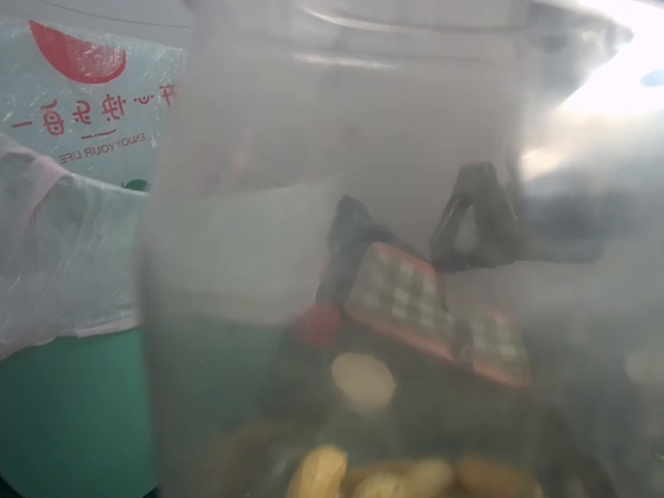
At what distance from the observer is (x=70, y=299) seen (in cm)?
18.6

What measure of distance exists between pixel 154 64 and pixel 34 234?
0.744ft

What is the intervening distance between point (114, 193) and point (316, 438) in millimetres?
125

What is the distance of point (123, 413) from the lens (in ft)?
0.83

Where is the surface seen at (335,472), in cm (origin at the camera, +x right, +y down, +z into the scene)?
(0.2, 4.4, 8.6)

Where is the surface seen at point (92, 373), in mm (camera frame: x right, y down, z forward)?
(-116, 57, 225)

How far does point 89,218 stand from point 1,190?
33 mm

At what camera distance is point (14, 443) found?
0.28 meters

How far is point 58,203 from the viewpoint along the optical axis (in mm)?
169

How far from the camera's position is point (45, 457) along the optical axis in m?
0.27

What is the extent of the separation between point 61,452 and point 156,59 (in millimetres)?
274

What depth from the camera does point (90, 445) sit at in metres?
0.27

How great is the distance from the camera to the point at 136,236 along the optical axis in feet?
0.59

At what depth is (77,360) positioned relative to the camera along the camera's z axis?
0.22 m

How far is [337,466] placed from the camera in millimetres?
84

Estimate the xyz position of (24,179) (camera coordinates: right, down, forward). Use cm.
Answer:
(-11.3, -2.5, 16.9)
